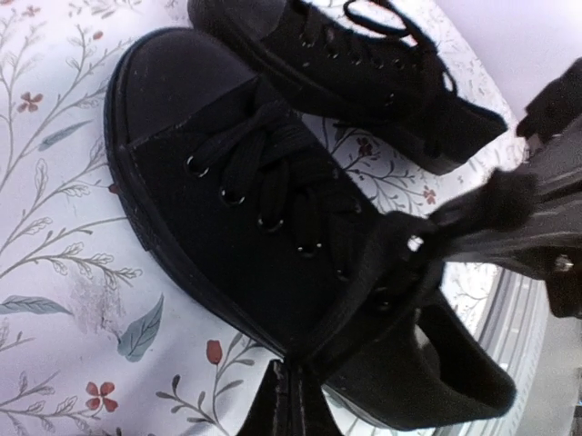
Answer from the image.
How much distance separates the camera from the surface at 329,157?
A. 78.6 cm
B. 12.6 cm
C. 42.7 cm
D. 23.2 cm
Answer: B
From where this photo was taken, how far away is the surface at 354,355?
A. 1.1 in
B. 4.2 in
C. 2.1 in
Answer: B
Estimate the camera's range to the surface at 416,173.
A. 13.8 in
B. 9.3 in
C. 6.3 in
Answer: B
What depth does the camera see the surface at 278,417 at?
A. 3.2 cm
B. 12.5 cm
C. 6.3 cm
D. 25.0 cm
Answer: C
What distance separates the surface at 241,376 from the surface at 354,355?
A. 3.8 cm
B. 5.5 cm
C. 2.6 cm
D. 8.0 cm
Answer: B
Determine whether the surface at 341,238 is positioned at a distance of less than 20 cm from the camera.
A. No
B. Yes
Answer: B
